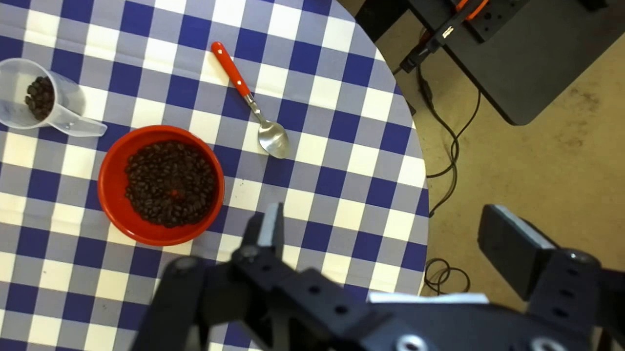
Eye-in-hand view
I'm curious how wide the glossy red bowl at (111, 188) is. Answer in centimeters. 16.1 centimeters or so.
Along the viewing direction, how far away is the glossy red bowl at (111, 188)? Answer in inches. The glossy red bowl at (111, 188) sits about 18.8 inches away.
